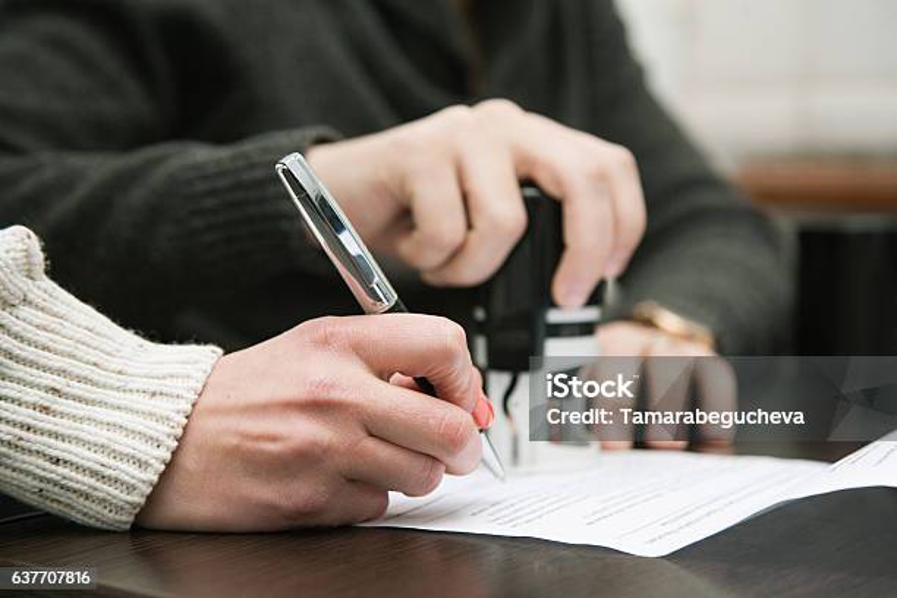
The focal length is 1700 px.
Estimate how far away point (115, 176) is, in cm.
85.6
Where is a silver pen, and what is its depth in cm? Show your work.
Position in the image: (352, 260)
Edges: (285, 157), (501, 477)
Apparent size = sqrt((501 - 285)^2 + (477 - 157)^2) = 386 px
Real size ≈ 13.2 cm
Distance from the camera = focal length * real size / apparent size = 1700 * 13.2 / 386 = 58.1 cm
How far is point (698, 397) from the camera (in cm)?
63.0
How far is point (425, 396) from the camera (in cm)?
58.4
